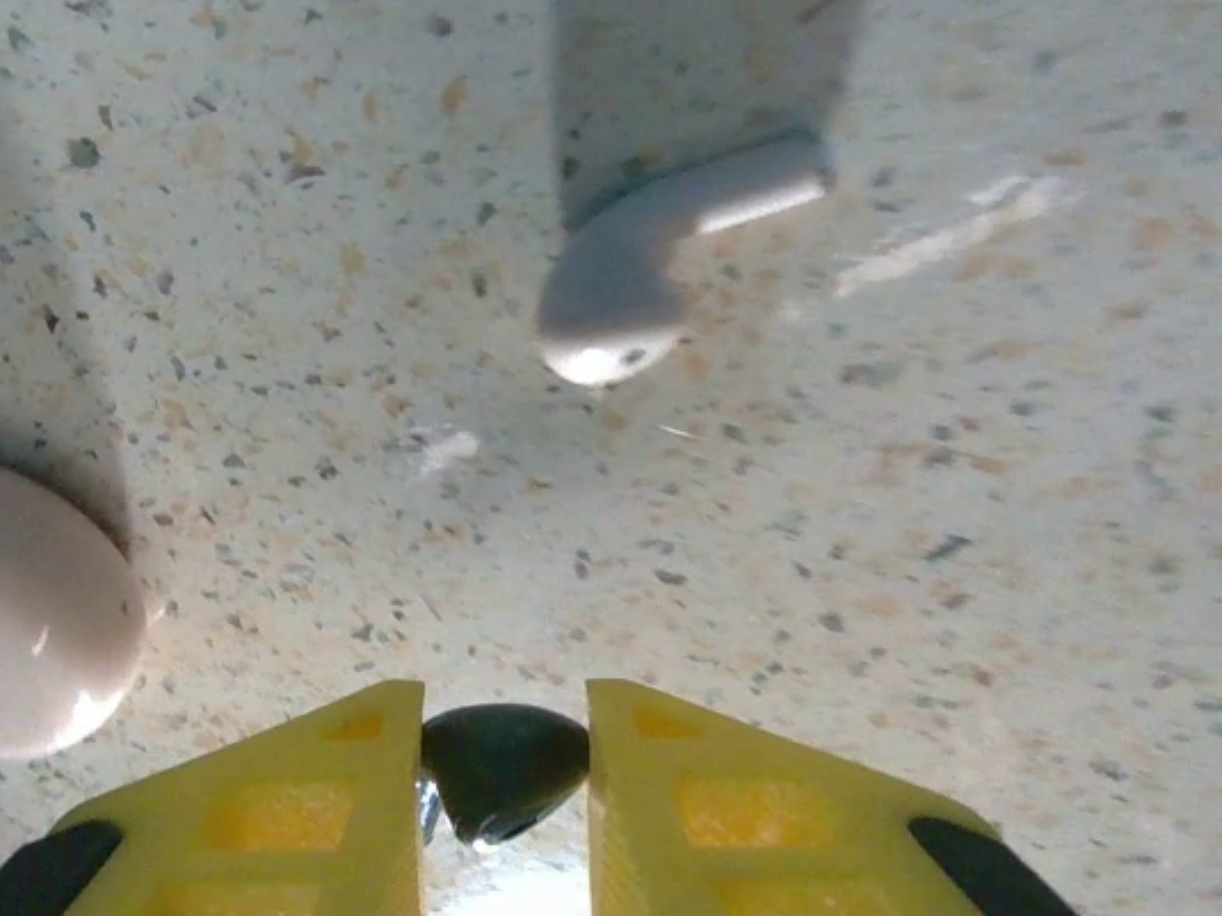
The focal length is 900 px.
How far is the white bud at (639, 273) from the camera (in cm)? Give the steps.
Real size: about 3.1 cm
Opposite edges: (548, 365), (776, 137)
Size in the image = sqrt((776 - 548)^2 + (365 - 137)^2) = 322 px
Distance from the camera = focal length * real size / size in the image = 900 * 3.1 / 322 = 8.7 cm
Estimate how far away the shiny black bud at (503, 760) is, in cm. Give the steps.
Real size: about 1.3 cm
Opposite edges: (503, 704), (503, 841)
Size in the image = 841 - 704 = 137 px
Distance from the camera = focal length * real size / size in the image = 900 * 1.3 / 137 = 8.5 cm
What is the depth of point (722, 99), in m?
0.084
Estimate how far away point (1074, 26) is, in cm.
7.7
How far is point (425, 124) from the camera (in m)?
0.089
